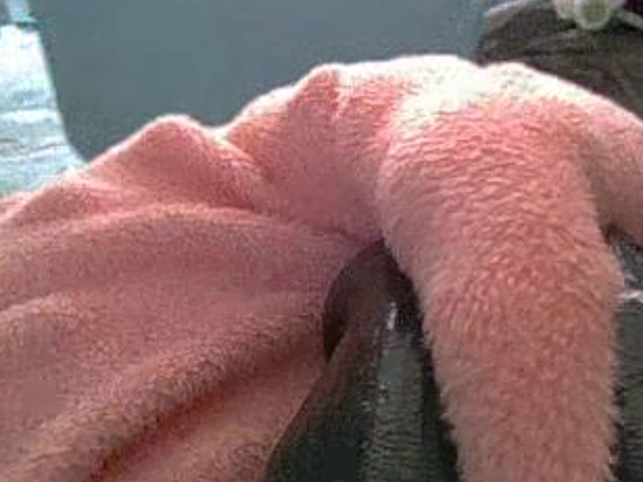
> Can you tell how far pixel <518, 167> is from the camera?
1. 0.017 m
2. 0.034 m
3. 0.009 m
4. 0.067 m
4
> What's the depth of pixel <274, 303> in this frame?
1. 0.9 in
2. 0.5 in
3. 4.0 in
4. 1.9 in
3
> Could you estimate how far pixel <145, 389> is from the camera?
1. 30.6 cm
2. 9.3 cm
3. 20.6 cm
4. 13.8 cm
2
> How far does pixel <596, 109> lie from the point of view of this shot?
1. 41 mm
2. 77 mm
2
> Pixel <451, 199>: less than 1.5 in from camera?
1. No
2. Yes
1
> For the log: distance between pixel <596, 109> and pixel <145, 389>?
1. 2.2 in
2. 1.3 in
1
